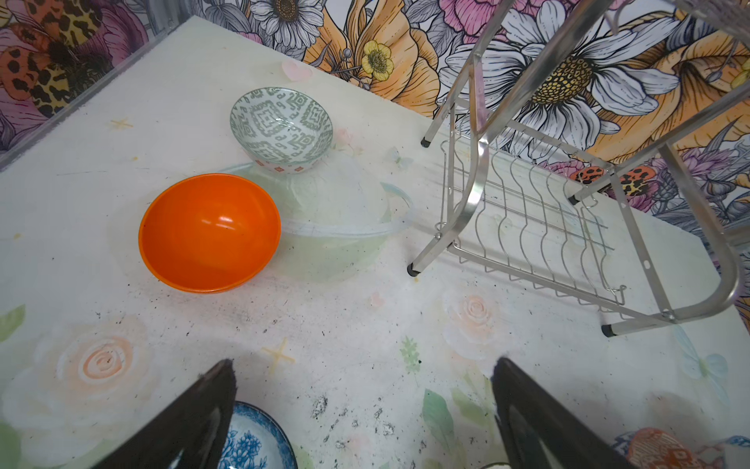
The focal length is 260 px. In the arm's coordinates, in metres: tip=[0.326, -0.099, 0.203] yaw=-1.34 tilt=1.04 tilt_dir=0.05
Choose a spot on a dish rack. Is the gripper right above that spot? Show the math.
Dish rack: pixel (501, 194)
Spot straight below the gripper: (306, 391)
Offset right in the image ≈ 0.307 m
Offset up in the image ≈ 0.275 m
Image right, in the arm's axes = (cos(yaw), sin(yaw)) = (cos(-1.34), sin(-1.34)) = (0.229, -0.973)
Image up, in the arm's axes = (-sin(yaw), cos(yaw)) = (0.973, 0.229)
Move = offset right × image right + offset up × image up = 0.307 × (0.229, -0.973) + 0.275 × (0.973, 0.229) = (0.338, -0.236) m
Goal = tip + move = (0.326, -0.099) + (0.338, -0.236) = (0.664, -0.335) m
Length of the move = √(0.338² + (-0.236)²) = 0.412 m
Lined up (within 0.02 m)? 0.412 ≥ 0.02, so no
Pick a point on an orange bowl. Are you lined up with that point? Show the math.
Orange bowl: pixel (209, 233)
Spot straight below the gripper: (306, 391)
Offset right in the image ≈ -0.114 m
Offset up in the image ≈ 0.131 m
Image right, in the arm's axes = (cos(yaw), sin(yaw)) = (cos(-1.34), sin(-1.34)) = (0.229, -0.973)
Image up, in the arm's axes = (-sin(yaw), cos(yaw)) = (0.973, 0.229)
Move = offset right × image right + offset up × image up = -0.114 × (0.229, -0.973) + 0.131 × (0.973, 0.229) = (0.101, 0.141) m
Goal = tip + move = (0.326, -0.099) + (0.101, 0.141) = (0.427, 0.042) m
Length of the move = √(0.101² + 0.141²) = 0.173 m
Lined up (within 0.02 m)? 0.173 ≥ 0.02, so no
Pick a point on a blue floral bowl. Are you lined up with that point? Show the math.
Blue floral bowl: pixel (282, 127)
Spot straight below the gripper: (306, 391)
Offset right in the image ≈ -0.065 m
Offset up in the image ≈ 0.295 m
Image right, in the arm's axes = (cos(yaw), sin(yaw)) = (cos(-1.34), sin(-1.34)) = (0.229, -0.973)
Image up, in the arm's axes = (-sin(yaw), cos(yaw)) = (0.973, 0.229)
Move = offset right × image right + offset up × image up = -0.065 × (0.229, -0.973) + 0.295 × (0.973, 0.229) = (0.272, 0.131) m
Goal = tip + move = (0.326, -0.099) + (0.272, 0.131) = (0.598, 0.032) m
Length of the move = √(0.272² + 0.131²) = 0.302 m
Lined up (within 0.02 m)? 0.302 ≥ 0.02, so no
